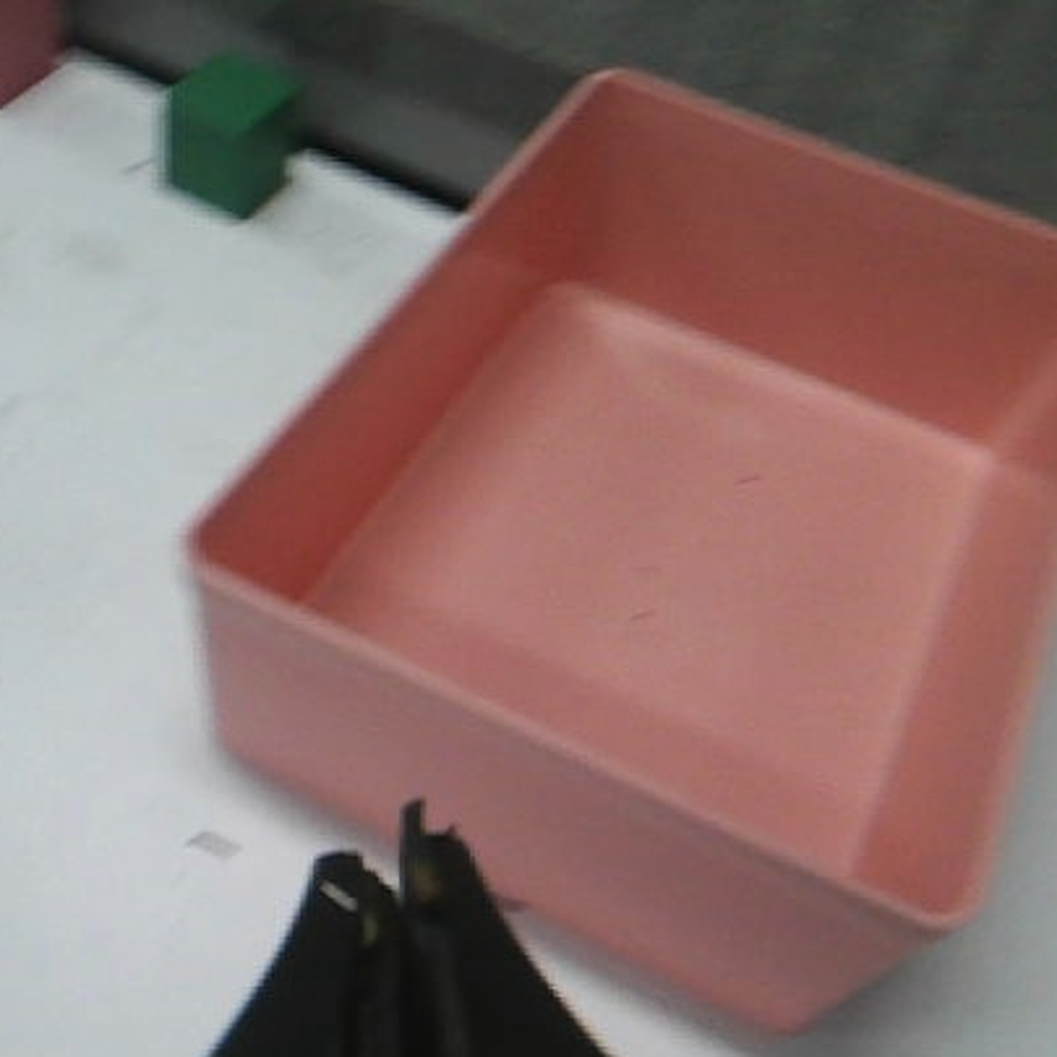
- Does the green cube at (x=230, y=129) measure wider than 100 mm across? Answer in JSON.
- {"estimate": false}
